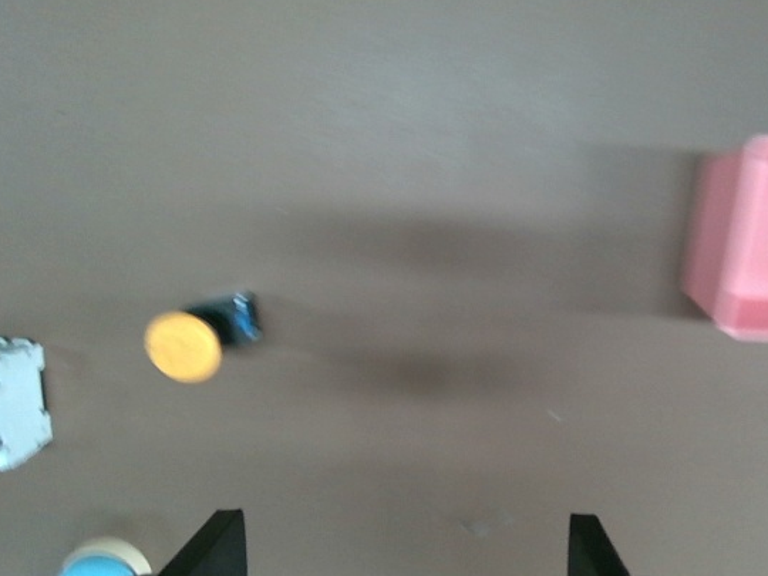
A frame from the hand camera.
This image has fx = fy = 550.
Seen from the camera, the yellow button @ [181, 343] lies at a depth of 30 cm.
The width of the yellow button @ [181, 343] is 4 cm.
